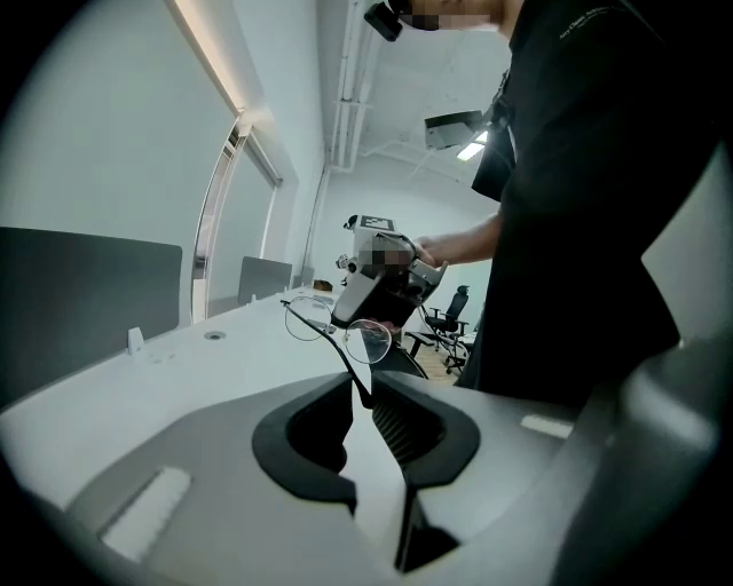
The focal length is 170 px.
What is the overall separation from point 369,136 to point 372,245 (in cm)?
300.7

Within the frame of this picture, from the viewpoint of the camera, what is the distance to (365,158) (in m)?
2.56

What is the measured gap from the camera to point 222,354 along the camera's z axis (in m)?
0.34

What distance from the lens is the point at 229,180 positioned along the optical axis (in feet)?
2.31

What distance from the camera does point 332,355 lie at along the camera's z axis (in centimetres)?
49.1

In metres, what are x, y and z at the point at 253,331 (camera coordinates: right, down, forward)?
(-0.375, 0.146, 0.519)

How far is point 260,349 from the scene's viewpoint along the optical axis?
1.388 ft

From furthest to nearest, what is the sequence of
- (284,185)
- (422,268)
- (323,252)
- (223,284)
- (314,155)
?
(323,252)
(314,155)
(284,185)
(223,284)
(422,268)

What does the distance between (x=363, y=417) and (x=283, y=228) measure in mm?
1556

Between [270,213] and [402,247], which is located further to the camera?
[270,213]

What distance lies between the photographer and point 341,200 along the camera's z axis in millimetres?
2577

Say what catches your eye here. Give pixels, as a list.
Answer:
- lenses (370,341)

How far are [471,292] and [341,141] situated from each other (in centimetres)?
347.3

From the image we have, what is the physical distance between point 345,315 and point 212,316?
1.02m

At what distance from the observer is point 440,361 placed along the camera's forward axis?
235.5 cm

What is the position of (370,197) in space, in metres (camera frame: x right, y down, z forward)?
(0.103, -1.498, 2.637)

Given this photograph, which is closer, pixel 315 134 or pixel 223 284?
pixel 223 284

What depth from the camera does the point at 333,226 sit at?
2.59 metres
